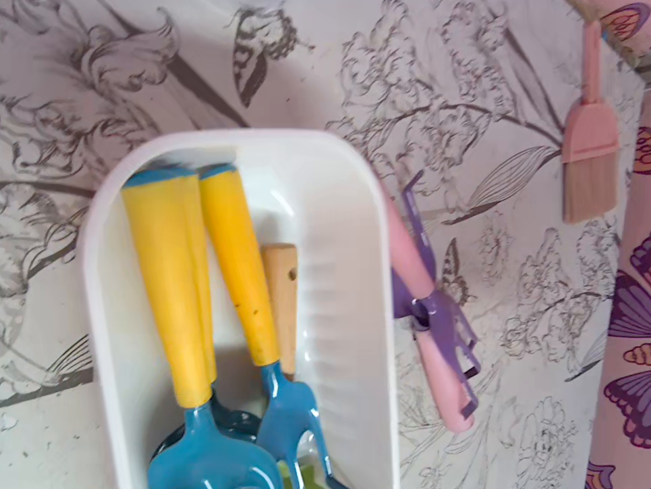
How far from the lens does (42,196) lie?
0.20 metres

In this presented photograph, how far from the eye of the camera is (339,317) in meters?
0.28

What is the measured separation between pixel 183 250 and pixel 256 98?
12.1cm

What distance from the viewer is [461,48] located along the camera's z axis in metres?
0.41

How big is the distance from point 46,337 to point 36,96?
0.345ft

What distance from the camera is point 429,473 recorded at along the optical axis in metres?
0.40

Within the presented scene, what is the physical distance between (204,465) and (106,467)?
0.178ft

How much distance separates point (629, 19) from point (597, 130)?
0.13 metres

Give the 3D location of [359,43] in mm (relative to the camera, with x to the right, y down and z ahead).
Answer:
(19, -126, 334)

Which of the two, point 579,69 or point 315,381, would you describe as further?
point 579,69

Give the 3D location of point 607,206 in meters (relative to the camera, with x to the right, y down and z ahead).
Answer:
(0.314, -0.036, 0.590)

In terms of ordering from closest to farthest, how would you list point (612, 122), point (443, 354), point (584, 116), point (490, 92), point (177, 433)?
point (177, 433) → point (443, 354) → point (490, 92) → point (584, 116) → point (612, 122)

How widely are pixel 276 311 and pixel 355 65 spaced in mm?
173

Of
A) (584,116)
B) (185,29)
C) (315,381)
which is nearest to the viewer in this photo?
(185,29)

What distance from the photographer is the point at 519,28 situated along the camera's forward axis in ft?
1.53

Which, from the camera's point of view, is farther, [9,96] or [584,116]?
[584,116]

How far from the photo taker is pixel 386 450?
0.27 meters

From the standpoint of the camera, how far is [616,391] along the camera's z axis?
0.66m

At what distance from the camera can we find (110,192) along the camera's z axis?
160 mm

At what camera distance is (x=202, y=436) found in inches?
8.18

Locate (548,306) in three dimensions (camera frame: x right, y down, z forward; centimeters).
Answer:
(23.1, 6.6, 52.9)

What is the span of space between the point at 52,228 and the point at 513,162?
0.41 meters

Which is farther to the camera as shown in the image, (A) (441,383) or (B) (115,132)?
(A) (441,383)
